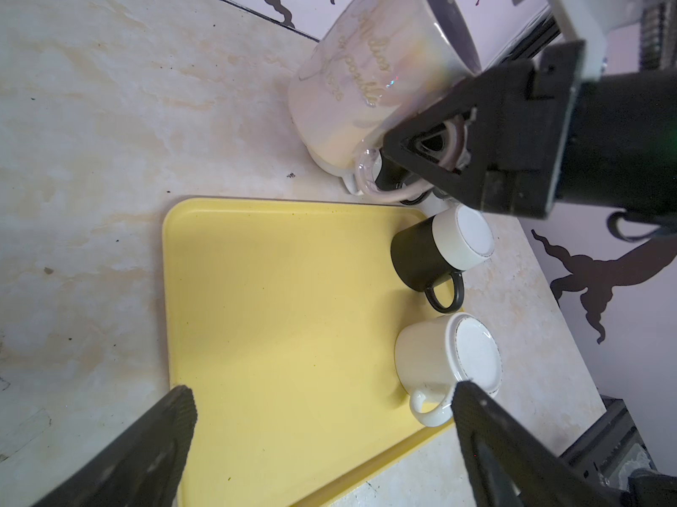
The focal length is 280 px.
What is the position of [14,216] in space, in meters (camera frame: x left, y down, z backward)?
(0.250, -0.026, -0.203)

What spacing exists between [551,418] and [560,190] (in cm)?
47.5

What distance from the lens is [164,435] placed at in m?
0.081

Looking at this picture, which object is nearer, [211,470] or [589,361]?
[211,470]

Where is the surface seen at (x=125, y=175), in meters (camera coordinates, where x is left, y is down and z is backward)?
(0.203, -0.069, -0.255)

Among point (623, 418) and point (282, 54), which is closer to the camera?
point (282, 54)

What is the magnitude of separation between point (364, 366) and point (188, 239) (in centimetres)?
22.3

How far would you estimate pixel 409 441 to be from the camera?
315mm

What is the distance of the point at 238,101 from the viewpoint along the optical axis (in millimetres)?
360

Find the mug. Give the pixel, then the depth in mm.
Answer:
[350,88], 188 mm

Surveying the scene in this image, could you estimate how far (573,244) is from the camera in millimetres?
660

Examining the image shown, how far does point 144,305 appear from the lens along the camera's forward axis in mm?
229

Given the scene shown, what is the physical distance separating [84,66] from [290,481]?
1.380 feet

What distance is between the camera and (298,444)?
0.256 meters

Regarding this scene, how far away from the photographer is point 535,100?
0.394ft

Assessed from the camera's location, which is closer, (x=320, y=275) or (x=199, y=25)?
(x=320, y=275)

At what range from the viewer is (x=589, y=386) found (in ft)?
1.853

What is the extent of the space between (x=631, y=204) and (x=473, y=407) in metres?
0.118
